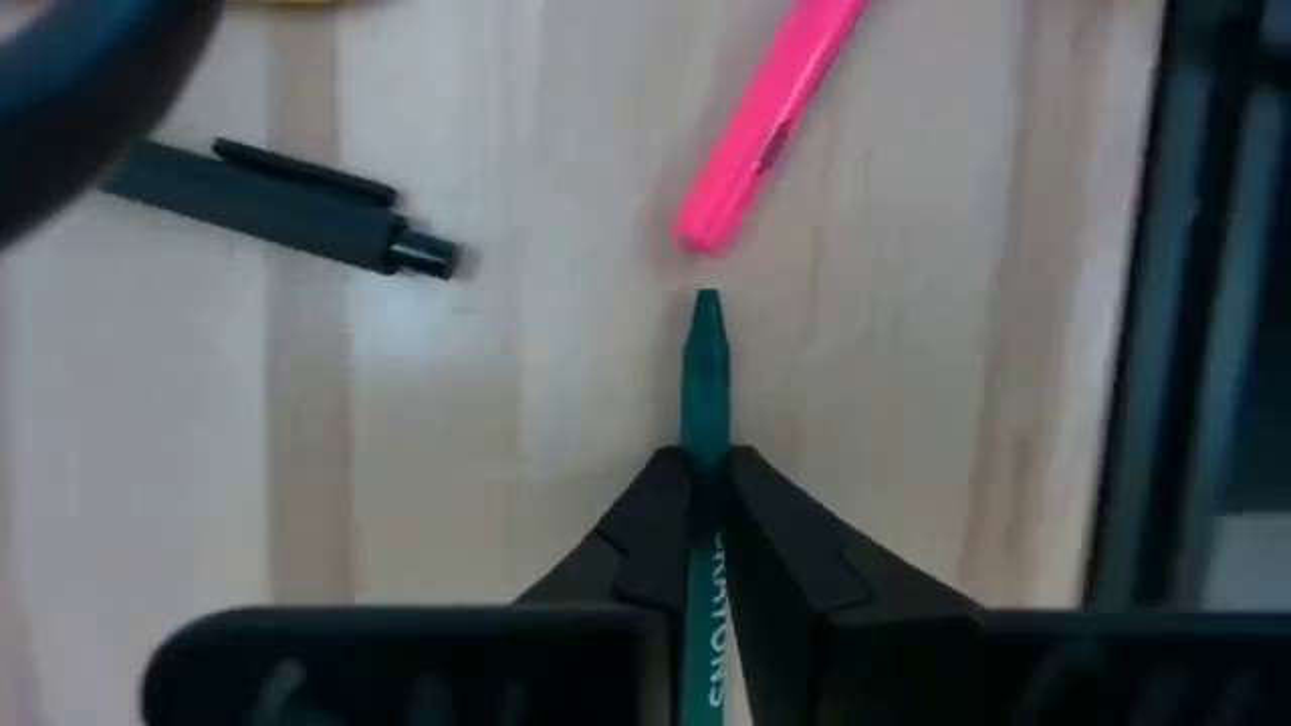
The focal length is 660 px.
Can u tell how long the black pen seen at [283, 202] is
Measure in inches. -> I'd put the black pen seen at [283, 202] at 2 inches.
How far from the camera would you say the green crayon seen at [705, 364] is in inches? -> Depth: 4 inches.
